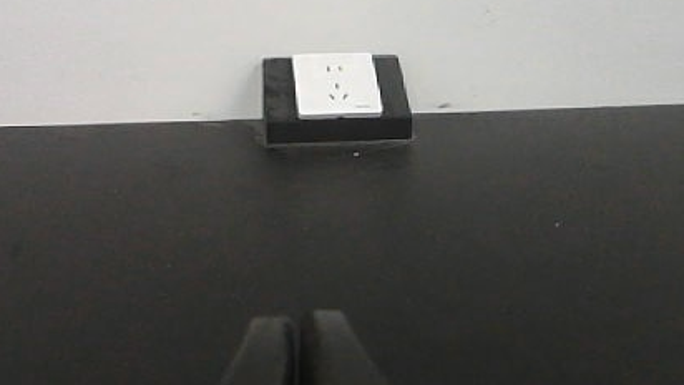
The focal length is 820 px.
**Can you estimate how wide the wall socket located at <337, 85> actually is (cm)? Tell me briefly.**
Close to 8.3 cm.

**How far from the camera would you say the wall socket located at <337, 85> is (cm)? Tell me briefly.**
Maybe 82.7 cm.

